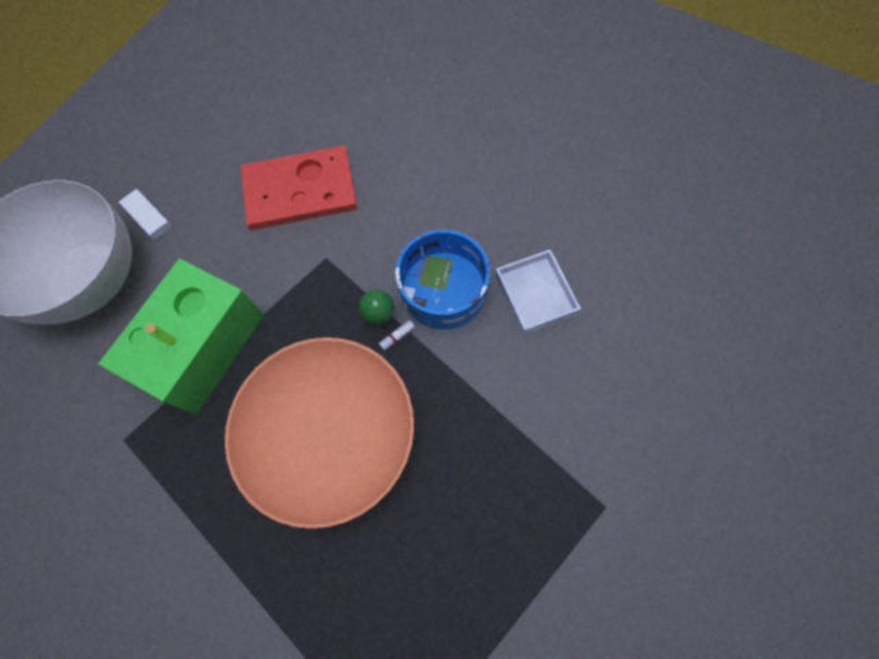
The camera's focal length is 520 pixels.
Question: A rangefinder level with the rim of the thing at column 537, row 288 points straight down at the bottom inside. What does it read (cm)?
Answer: Around 1.5 cm.

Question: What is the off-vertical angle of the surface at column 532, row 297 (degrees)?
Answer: Around 90 deg.

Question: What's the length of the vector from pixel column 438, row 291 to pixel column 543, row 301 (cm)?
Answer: Around 12.2 cm.

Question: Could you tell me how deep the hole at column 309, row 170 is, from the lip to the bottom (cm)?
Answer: Around 1.2 cm.

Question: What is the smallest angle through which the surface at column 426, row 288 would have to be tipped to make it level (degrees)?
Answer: Around 0 deg.

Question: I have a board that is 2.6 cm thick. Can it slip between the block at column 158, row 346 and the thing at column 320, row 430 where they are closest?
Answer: Yes.

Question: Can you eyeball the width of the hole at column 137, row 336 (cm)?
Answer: Around 1.8 cm.

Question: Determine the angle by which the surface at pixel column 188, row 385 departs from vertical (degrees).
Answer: Around 0 deg.

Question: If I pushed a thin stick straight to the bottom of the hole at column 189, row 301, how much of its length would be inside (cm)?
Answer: Around 1.2 cm.

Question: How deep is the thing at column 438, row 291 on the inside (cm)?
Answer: Around 4.7 cm.

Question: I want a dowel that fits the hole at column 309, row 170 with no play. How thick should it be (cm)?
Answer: Around 3.3 cm.

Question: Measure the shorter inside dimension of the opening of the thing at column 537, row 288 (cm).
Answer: Around 6.3 cm.

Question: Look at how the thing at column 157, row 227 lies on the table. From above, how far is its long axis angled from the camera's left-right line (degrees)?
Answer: Around 45 deg.

